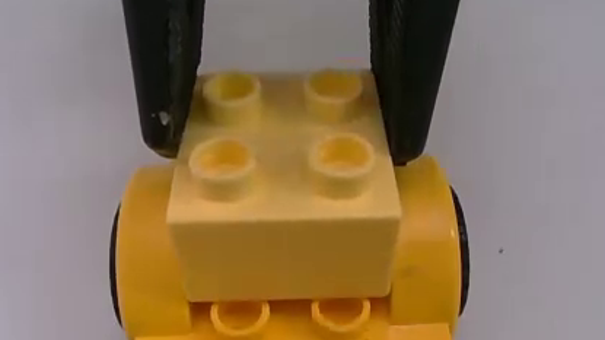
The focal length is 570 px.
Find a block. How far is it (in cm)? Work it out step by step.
Position in the image: (283, 210)
Endpoints: (170, 188), (396, 183)
Apparent size = sqrt((396 - 170)^2 + (188 - 183)^2) = 226 px
Real size: about 3.2 cm
Depth = focal length * real size / apparent size = 570 * 3.2 / 226 = 8.1 cm
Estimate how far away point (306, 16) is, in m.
0.179
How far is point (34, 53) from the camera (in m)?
0.169
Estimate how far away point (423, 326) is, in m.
0.094
